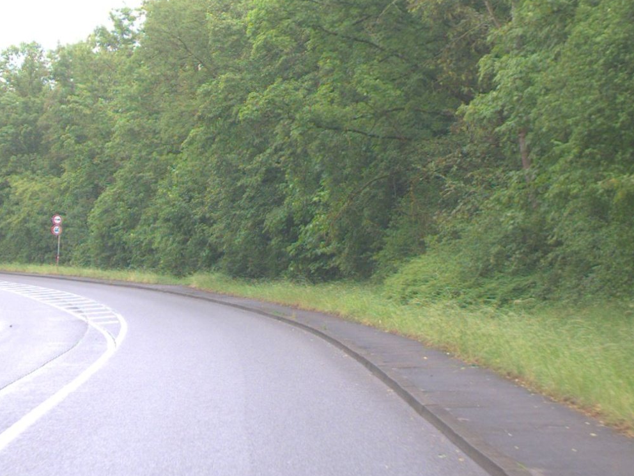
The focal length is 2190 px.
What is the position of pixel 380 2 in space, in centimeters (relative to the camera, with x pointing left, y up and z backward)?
(-168, 620, -5829)

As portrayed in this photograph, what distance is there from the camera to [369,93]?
68.7 meters

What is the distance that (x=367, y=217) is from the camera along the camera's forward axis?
70840 mm

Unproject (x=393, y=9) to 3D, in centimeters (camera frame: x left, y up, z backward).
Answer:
(-202, 603, -5848)

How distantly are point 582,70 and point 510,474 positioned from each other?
21.4m

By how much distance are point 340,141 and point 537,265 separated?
2319 centimetres

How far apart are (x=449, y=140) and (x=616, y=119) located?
74.8 feet

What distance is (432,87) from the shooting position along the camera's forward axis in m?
66.4

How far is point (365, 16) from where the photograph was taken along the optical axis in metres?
62.2

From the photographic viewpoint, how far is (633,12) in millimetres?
33664

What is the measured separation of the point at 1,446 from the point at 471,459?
384 centimetres

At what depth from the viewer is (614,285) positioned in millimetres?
35771

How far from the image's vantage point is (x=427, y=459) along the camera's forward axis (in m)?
16.5

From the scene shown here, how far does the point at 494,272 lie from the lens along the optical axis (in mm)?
46012

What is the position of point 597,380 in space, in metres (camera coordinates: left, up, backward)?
(-2.63, -1.33, -20.66)

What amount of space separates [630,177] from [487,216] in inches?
709

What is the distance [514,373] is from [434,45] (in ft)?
114

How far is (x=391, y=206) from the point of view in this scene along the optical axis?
6742 centimetres
